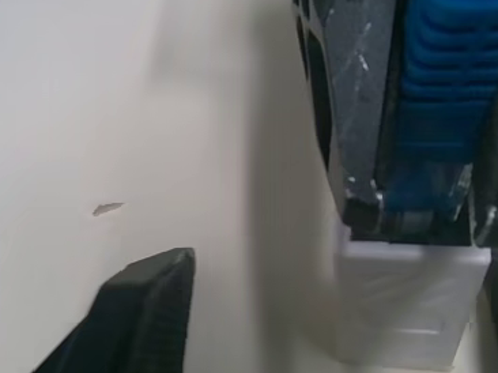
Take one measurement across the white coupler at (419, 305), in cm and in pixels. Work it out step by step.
Physical span ≈ 2.2 cm
Edge pixels: (334, 291), (469, 313)
Apparent span = sqrt((469 - 334)^2 + (313 - 291)^2) = 137 px
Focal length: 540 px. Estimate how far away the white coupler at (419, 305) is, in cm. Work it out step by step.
Distance = focal length * physical span / apparent span = 540 * 2.2 / 137 = 8.7 cm
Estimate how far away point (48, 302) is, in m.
0.103
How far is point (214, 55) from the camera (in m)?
0.149
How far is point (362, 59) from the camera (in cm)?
6.5
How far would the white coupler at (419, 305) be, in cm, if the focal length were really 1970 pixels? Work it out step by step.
Distance = focal length * physical span / apparent span = 1970 * 2.2 / 137 = 31.6 cm
